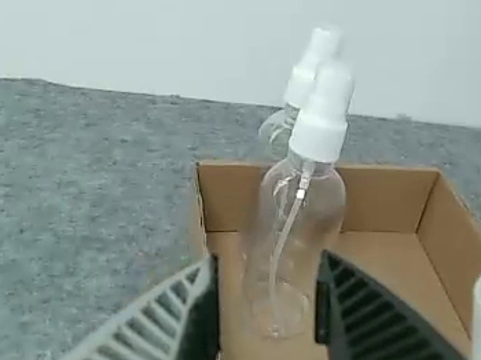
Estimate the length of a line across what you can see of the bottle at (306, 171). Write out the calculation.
Actual size ≈ 14.0 cm
Edges: (274, 337), (328, 62)
Size in the image = sqrt((328 - 274)^2 + (337 - 62)^2) = 280 px
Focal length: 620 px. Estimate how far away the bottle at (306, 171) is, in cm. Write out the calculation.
Distance = focal length * actual size / size in the image = 620 * 14.0 / 280 = 31.0 cm
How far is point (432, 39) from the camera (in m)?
0.502
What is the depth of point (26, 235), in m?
0.315
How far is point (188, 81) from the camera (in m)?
0.507
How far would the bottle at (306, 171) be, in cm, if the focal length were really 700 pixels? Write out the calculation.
Distance = focal length * actual size / size in the image = 700 * 14.0 / 280 = 35.0 cm
